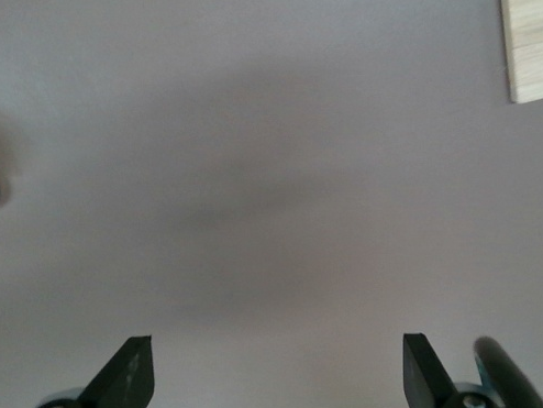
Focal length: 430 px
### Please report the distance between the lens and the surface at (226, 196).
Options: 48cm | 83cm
48cm

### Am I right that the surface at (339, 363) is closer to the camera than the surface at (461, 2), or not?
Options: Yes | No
No

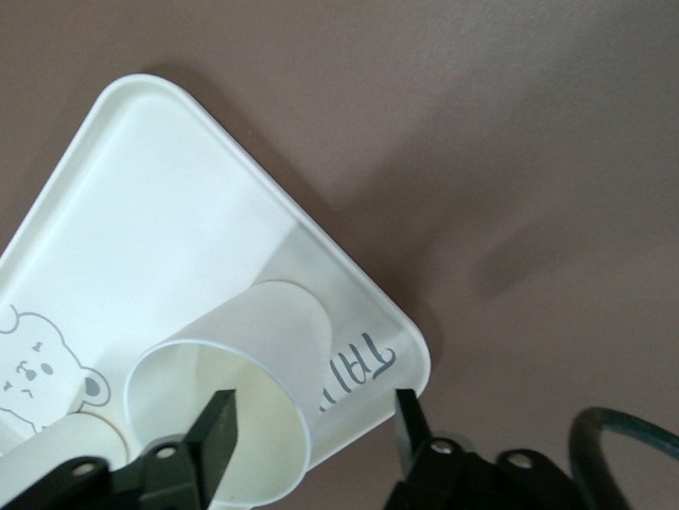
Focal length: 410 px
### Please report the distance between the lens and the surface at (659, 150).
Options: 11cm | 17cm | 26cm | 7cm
17cm

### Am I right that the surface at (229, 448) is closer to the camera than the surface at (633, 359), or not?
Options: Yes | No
Yes

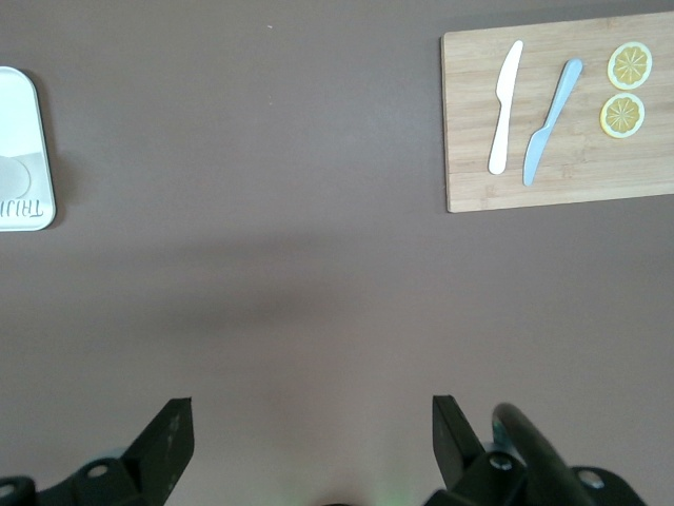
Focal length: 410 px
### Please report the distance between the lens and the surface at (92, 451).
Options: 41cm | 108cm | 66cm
66cm

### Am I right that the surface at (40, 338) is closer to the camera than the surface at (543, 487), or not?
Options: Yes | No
No

